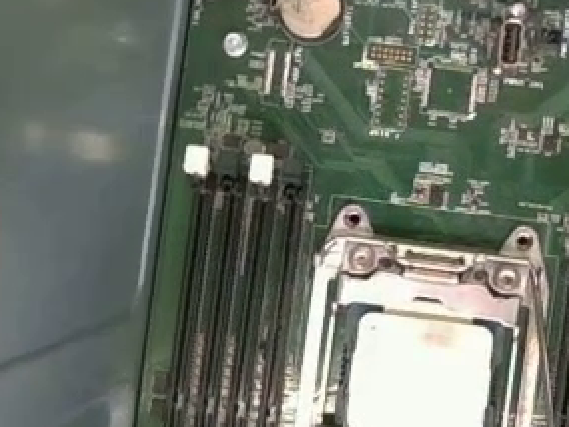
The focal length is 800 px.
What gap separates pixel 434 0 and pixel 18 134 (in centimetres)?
14.2

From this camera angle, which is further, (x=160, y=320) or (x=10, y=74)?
(x=160, y=320)

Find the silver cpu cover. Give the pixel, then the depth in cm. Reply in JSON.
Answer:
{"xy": [328, 374], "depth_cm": 25.7}

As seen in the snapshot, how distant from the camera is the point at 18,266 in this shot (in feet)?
0.597

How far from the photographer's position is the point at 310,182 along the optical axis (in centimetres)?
26.0

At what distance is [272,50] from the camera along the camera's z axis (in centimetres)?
26.2

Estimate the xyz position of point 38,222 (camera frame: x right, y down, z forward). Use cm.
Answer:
(-5.6, 0.2, 18.9)

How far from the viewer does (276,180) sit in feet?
0.835

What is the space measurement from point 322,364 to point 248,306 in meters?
0.030

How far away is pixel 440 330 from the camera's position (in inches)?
9.71

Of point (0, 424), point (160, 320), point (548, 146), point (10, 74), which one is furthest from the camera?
point (160, 320)

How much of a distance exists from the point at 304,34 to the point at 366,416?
0.123 metres

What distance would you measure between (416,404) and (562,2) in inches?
5.40

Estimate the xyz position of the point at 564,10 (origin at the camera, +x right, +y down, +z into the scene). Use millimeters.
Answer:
(91, -66, 247)

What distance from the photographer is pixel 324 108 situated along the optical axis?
10.21 inches

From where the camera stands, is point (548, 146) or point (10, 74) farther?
point (548, 146)

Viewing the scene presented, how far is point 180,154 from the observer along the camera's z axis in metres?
0.267

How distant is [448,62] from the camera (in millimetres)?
253
